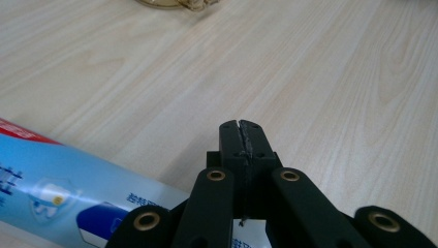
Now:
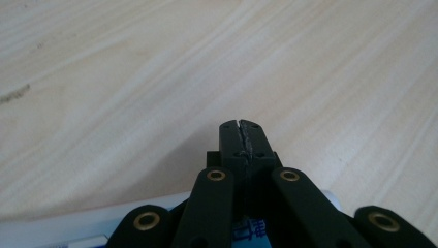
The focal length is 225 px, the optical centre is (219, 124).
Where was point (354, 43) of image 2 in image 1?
[249, 90]
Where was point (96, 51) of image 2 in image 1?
out of view
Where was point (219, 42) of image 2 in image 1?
[95, 113]
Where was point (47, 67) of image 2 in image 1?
out of view
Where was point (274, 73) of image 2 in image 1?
[160, 139]
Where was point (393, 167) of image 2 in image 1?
hidden
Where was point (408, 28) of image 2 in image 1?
[300, 67]
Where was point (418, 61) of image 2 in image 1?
[314, 99]
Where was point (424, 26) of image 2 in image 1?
[314, 63]
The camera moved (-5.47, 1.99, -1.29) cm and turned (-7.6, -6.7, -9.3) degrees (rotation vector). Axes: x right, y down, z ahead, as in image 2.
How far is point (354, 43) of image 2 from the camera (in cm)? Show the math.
In image 1: (249, 90)
Lens distortion: small
Without the rotation = (249, 90) rotated by (7.6, 6.7, 9.3) degrees = (285, 65)
Disparity in x = 285 - 354 = -69 px
Pixels from centre = 285 - 219 = 66 px
Depth = (focal length * move right - pixels from centre * move ahead) / disparity = (225 * (-5.47) - 66 * (-1.29)) / (-69) = (-1230.75 - (-85.14)) / (-69) = -1145.61 / (-69) = 16.6 cm
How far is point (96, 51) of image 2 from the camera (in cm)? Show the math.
In image 1: out of view, so can't triangulate
Estimated depth ~ 14.0 cm
